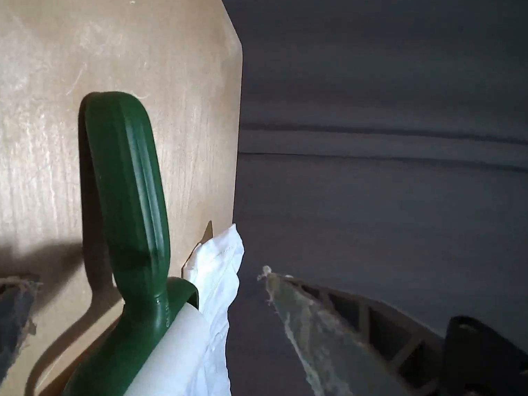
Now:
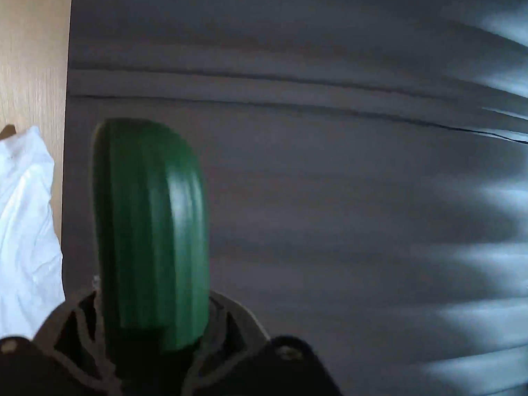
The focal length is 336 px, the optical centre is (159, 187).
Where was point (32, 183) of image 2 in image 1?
[228, 271]
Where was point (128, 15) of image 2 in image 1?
[262, 77]
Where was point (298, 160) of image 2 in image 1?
[441, 218]
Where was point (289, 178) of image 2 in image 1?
[432, 238]
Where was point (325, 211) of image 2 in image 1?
[468, 272]
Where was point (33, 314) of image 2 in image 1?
[209, 380]
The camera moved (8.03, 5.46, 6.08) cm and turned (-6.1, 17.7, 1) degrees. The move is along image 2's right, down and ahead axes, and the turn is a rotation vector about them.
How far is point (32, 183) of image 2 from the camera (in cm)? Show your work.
In image 1: (228, 271)
Lens distortion: small
With the camera's turn undone = (228, 271) rotated by (6.1, -17.7, -1) degrees = (124, 232)
Disparity in x = 124 - 32 = 92 px
Pixels from centre = 124 - 159 = -35 px
Depth = (focal length · move right - pixels from centre · move ahead) / disparity = (336 · 8.03 - (-35) · 6.08) / 92 = (2698.08 - (-212.8)) / 92 = 2910.88 / 92 = 31.6 cm
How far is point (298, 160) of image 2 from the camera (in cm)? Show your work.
In image 1: (441, 218)
Lens distortion: too large to triangulate
Estimated depth ≈ 100.0 cm
